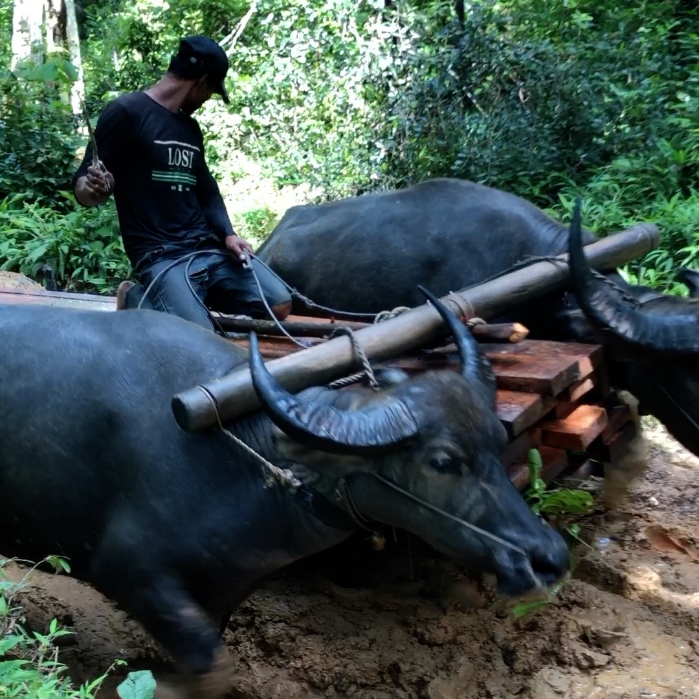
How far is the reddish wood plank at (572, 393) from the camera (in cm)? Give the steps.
Edge pixels: (593, 375), (554, 415)
True size ≈ 21.8 cm
Size in the image = √((593 - 554)² + (415 - 375)²) = 56 px
Focal length ≈ 910 px
Depth = focal length · true size / size in the image = 910 · 21.8 / 56 = 354.2 cm
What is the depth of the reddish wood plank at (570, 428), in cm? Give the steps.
Edge pixels: (543, 444), (607, 416)
True size ≈ 27.0 cm
Size in the image = √((607 - 543)² + (444 - 416)²) = 70 px
Depth = focal length · true size / size in the image = 910 · 27.0 / 70 = 351.0 cm
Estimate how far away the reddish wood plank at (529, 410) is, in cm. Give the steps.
Edge pixels: (496, 404), (555, 404)
True size ≈ 20.3 cm
Size in the image = 555 - 496 = 59 px
Depth = focal length · true size / size in the image = 910 · 20.3 / 59 = 313.1 cm
